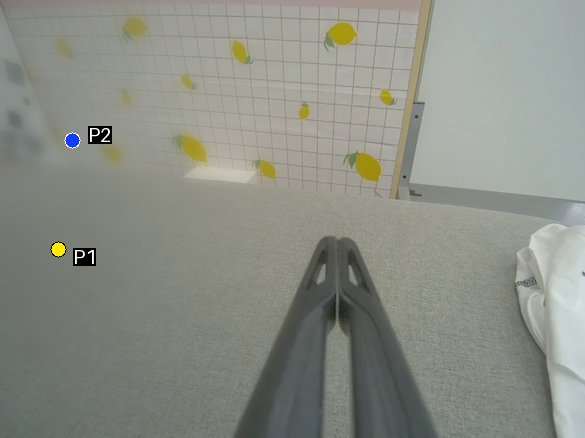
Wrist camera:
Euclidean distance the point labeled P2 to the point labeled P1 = 1.08 metres
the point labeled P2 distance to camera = 1.21 metres
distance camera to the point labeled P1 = 0.36 metres
